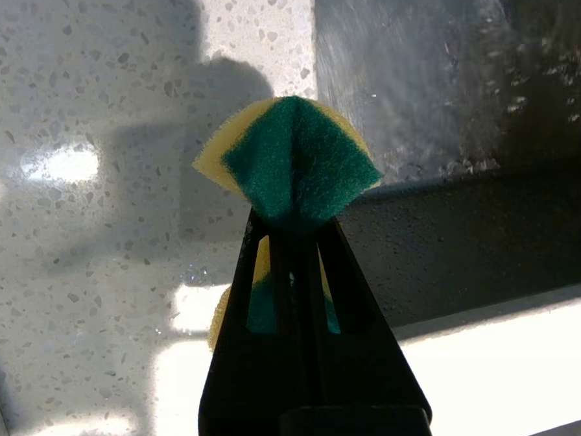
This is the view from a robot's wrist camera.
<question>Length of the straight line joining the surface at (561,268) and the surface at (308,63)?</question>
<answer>approx. 24.3 centimeters</answer>
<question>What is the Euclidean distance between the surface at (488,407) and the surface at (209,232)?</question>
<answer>approx. 21.6 centimeters</answer>
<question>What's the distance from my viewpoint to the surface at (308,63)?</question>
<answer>approx. 17.3 centimeters</answer>
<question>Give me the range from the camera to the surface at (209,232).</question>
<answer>approx. 18.1 centimeters</answer>
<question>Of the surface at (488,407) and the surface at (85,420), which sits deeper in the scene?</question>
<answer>the surface at (488,407)</answer>
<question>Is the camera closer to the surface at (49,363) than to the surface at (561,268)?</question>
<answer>yes</answer>
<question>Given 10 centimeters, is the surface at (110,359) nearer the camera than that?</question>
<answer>no</answer>
